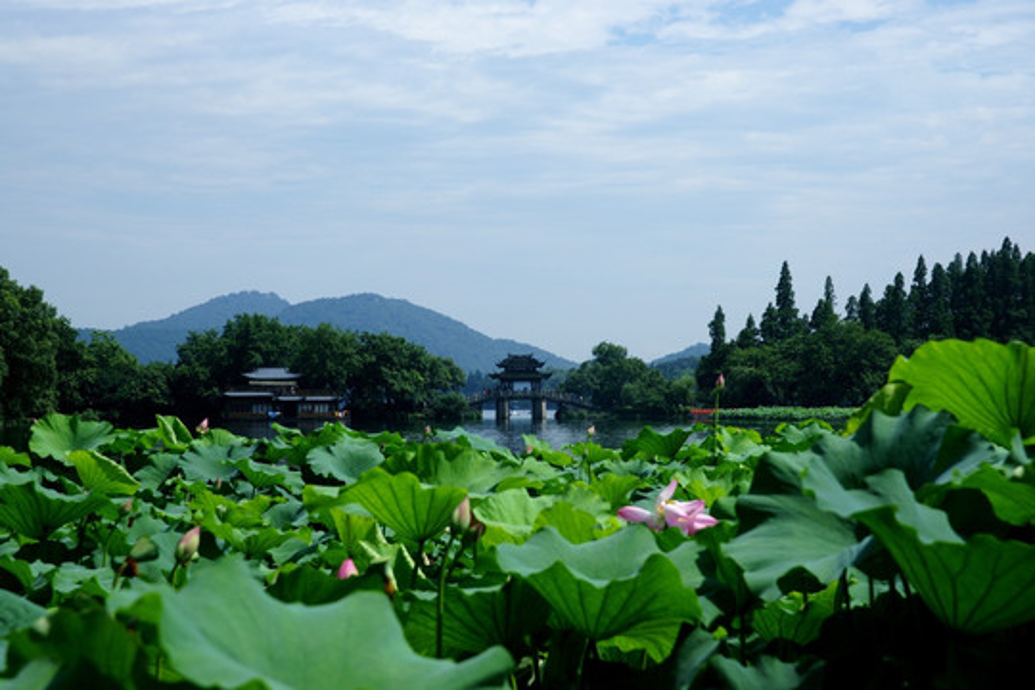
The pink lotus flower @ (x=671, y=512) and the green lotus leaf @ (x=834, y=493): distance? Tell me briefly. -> 34 cm or so.
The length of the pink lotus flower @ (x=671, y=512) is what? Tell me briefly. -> Maybe 20 cm.
